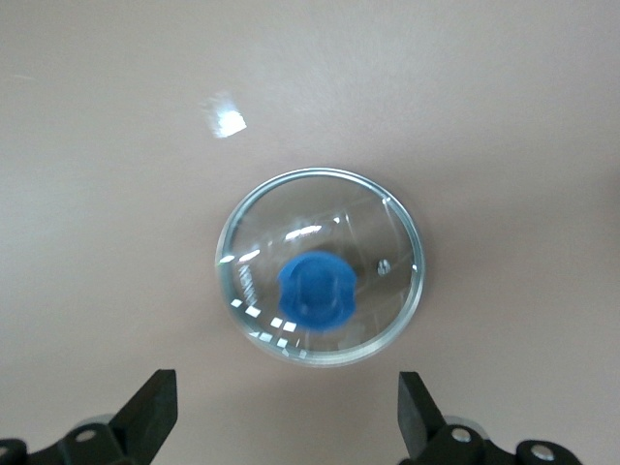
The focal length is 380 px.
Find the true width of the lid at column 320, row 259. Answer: Looks like 17.2 centimetres.
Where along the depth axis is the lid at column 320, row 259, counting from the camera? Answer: It's 26.8 centimetres away.
